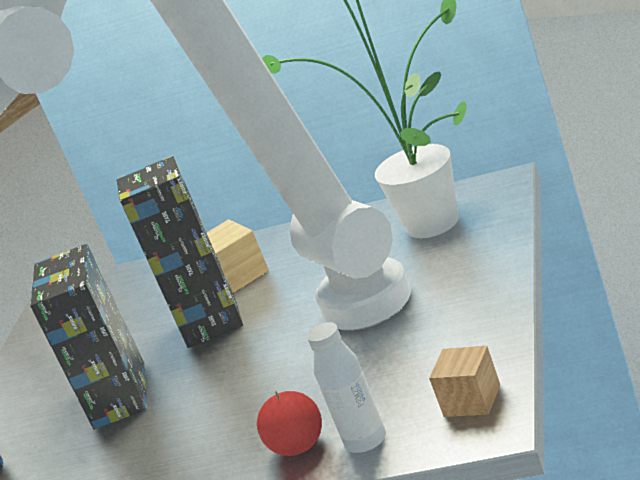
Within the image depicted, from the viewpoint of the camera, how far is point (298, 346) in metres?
1.57

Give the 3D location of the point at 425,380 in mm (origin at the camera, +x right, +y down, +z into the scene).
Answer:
(107, 142, 1423)

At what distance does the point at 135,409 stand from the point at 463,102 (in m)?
0.51

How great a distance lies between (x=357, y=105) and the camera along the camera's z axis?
2053 millimetres

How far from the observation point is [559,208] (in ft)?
6.87

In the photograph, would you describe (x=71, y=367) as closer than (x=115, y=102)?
Yes

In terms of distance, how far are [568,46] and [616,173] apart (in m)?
0.91

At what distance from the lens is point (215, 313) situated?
1.64 m

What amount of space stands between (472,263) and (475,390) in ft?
0.96

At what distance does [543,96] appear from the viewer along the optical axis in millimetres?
2008

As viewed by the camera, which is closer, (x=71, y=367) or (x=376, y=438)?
(x=376, y=438)

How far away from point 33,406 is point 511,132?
80.9 centimetres

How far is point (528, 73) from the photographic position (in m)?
1.99

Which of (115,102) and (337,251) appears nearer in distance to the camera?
(337,251)

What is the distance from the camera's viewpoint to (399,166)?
1680 millimetres

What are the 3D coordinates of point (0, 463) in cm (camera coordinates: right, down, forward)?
(-35.1, 24.6, 154.3)

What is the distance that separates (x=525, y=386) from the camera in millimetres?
1355
